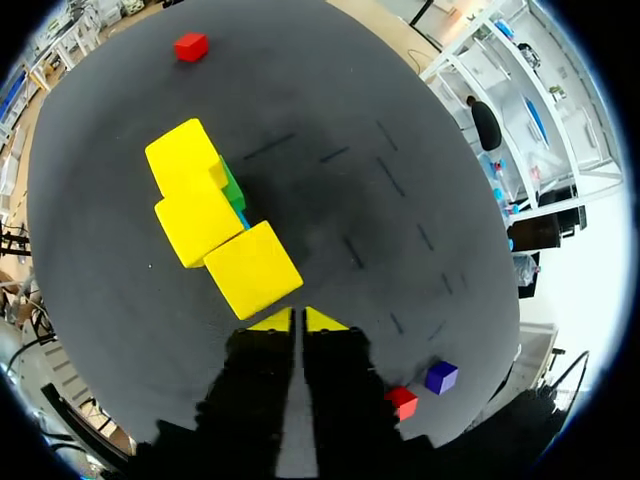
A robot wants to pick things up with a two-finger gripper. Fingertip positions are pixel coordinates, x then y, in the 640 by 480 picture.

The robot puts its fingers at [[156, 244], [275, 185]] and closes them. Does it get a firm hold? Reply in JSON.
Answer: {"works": true}

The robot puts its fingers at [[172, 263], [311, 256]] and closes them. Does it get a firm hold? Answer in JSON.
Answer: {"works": true}

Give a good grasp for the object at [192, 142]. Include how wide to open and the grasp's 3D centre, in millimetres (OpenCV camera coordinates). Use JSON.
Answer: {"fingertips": [[173, 252], [266, 194]], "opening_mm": 62, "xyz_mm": [-47, -5, 106]}

